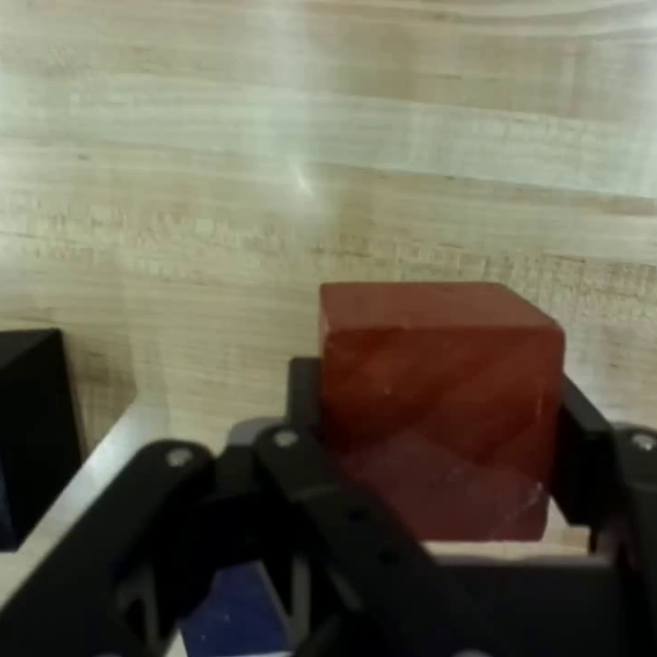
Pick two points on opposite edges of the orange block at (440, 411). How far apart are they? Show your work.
Real size ≈ 5.0 cm
Edge pixels: (322, 411), (557, 411)
Apparent size = 557 - 322 = 235 px
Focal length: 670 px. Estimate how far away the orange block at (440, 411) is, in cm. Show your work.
Distance = focal length × real size / apparent size = 670 × 5.0 / 235 = 14.3 cm
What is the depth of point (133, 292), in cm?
28.5
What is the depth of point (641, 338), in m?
0.275
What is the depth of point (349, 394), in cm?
13.9
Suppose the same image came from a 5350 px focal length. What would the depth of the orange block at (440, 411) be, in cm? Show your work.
Distance = focal length × real size / apparent size = 5350 × 5.0 / 235 = 113.8 cm
